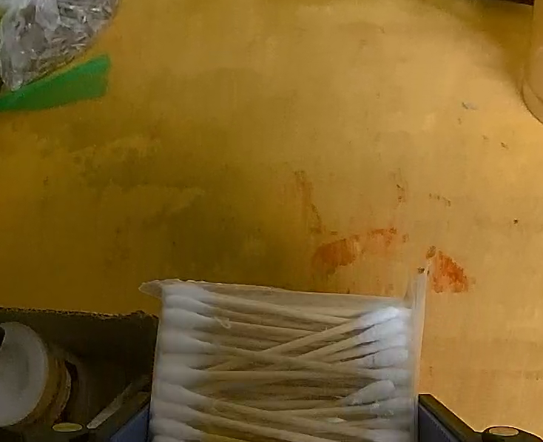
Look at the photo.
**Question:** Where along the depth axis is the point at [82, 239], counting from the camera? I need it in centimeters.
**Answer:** Depth: 28.3 cm.

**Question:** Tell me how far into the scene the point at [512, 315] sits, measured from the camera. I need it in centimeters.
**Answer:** The depth is 23.0 cm.

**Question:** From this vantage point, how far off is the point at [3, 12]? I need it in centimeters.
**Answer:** 35.3 cm from the camera.

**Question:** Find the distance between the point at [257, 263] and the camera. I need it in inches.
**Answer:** That's 10.3 in.

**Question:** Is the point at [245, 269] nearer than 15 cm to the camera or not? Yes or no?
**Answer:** No.

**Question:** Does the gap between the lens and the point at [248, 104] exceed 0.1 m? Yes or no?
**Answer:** Yes.

